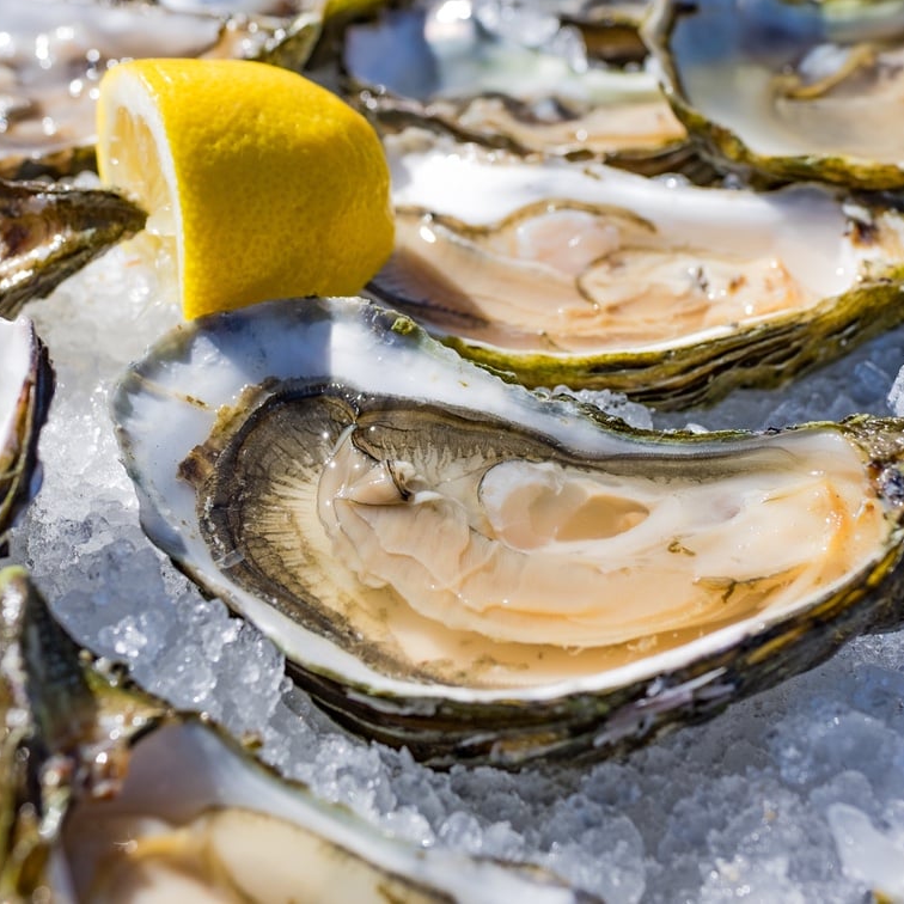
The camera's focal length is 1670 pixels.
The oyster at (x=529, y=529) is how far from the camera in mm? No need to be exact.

Estimated at 211 millimetres.

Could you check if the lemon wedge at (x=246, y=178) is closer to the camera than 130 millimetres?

no

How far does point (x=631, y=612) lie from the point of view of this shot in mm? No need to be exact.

202 millimetres.

